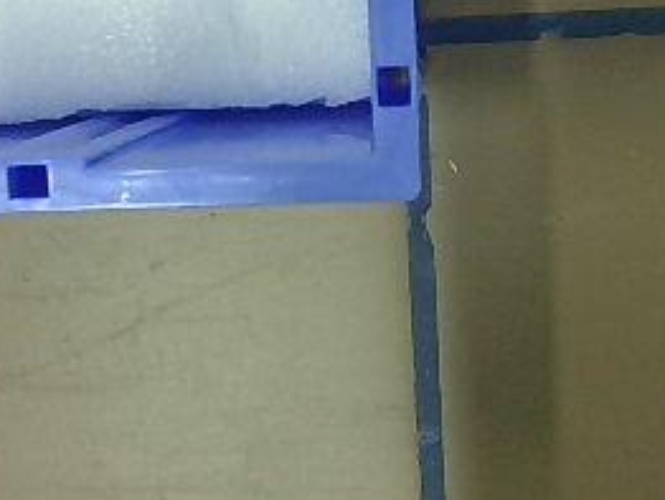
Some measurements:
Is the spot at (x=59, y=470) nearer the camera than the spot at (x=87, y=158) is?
no

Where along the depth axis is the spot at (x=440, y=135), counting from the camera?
approx. 43.9 cm

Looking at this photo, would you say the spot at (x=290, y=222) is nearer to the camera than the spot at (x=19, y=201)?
no

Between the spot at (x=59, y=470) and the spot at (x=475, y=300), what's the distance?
approx. 17.7 cm

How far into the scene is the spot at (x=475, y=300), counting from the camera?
approx. 45.0 cm

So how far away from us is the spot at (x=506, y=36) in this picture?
approx. 43.0 cm

